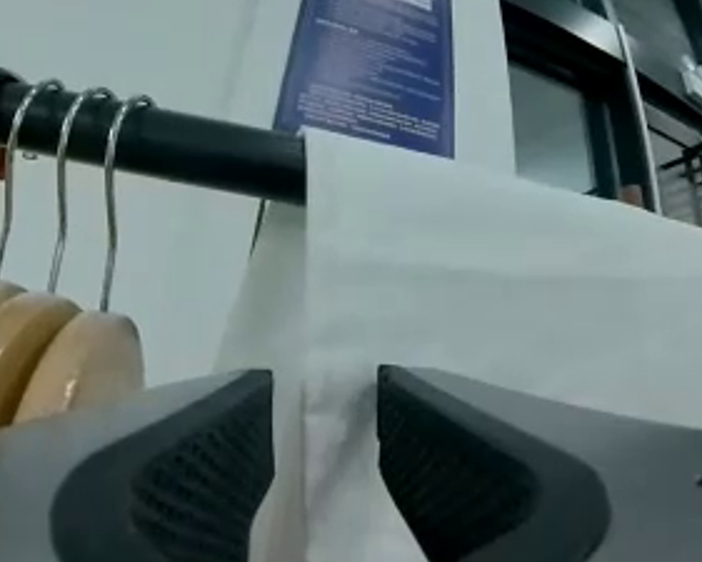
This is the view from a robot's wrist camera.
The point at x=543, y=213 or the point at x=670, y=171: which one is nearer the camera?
point at x=543, y=213
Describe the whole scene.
A white cloth hangs over a dark horizontal rail, and the grey and black fingers of a gripper reach in toward its edge from below. Wooden hangers with metal hooks hang from the rail on the left. Behind them are a pale wall, a blue panel with light-coloured text, and dark-framed windows or structures at the upper right.
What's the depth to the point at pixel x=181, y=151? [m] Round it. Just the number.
0.11
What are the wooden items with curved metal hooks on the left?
Clothes hangers
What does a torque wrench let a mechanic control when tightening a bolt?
It lets the mechanic control how much turning force is applied to the bolt.
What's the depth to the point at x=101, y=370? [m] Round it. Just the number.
0.10
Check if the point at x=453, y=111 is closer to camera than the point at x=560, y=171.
yes
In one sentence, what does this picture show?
Two gripper fingers are positioned on either side of the edge of a white cloth draped over a black rail, with wooden hangers hanging to the left.
